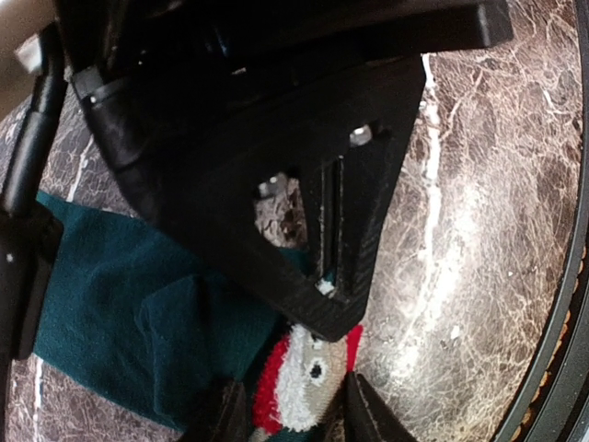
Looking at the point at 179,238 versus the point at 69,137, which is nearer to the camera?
the point at 179,238

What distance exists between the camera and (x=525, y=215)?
0.360 feet

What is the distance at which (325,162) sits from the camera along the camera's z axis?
0.178 ft

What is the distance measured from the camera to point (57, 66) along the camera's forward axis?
0.040m

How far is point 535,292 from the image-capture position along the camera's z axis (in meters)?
0.102

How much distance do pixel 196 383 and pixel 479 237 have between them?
121 millimetres

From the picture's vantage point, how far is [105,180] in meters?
0.137

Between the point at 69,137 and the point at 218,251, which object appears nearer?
the point at 218,251

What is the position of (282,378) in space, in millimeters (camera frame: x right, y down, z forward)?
(-1, 47, 87)

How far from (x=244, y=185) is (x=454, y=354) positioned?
0.106 m

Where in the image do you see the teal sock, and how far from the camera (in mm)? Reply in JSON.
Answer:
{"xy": [120, 296], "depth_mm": 118}

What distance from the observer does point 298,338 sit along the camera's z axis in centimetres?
9.0

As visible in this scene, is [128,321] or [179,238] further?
[128,321]

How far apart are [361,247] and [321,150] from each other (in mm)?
36

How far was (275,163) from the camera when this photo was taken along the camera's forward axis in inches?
1.89

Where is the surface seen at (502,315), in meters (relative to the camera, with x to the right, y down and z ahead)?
(0.086, 0.037, 0.103)

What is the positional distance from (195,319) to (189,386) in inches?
0.97

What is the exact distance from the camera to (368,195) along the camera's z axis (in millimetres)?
73
